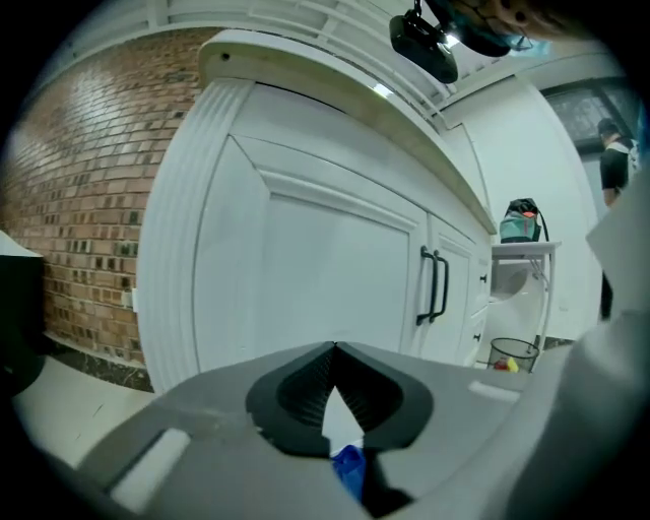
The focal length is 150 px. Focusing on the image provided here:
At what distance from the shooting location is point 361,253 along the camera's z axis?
167 mm

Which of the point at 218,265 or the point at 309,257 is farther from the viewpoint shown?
the point at 309,257

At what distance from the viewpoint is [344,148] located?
0.492 feet

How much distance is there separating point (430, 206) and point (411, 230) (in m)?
0.075

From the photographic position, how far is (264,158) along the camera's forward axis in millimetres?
112

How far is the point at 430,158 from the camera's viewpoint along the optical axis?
0.682 feet

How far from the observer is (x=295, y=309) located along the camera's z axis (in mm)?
132

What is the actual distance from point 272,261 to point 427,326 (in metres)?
0.257

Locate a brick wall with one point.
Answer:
(92, 182)

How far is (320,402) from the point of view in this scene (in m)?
0.081

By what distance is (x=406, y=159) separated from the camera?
7.96 inches

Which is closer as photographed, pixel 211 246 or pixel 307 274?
pixel 211 246

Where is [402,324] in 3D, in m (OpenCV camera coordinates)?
(0.105, 0.086, 0.199)

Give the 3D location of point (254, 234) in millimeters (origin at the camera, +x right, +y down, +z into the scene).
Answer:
(-58, -24, 111)

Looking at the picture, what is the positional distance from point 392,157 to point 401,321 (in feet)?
0.777

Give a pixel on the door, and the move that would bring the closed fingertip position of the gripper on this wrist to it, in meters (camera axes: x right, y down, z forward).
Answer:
(306, 263), offset (-0.029, -0.054, 0.028)

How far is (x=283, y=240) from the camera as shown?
0.127 m

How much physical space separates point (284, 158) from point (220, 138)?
0.061 metres
